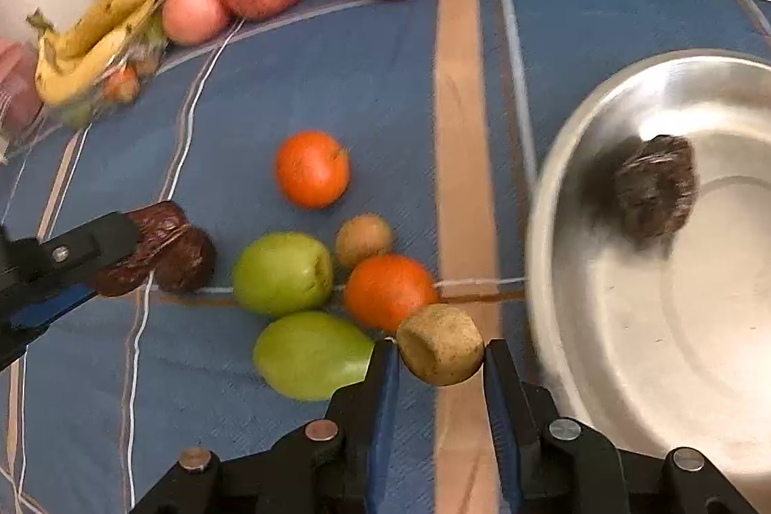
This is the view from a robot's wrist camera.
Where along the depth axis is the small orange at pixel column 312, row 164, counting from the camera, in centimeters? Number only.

18.4

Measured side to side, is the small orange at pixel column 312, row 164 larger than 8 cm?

Nope

